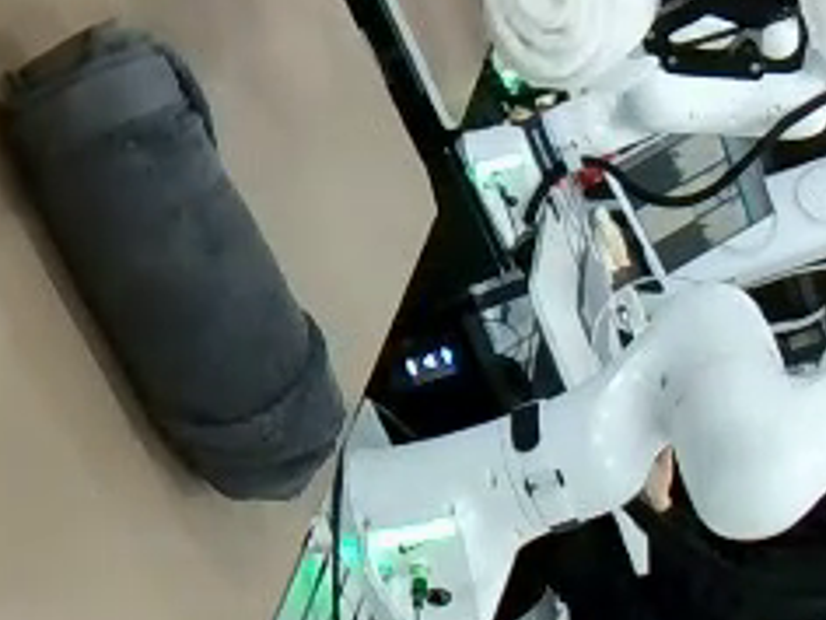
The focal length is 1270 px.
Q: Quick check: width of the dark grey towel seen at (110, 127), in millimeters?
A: roughly 76 mm
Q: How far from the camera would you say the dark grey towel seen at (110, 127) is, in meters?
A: roughly 0.474 m
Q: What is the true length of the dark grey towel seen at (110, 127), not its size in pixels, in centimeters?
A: roughly 20.8 cm
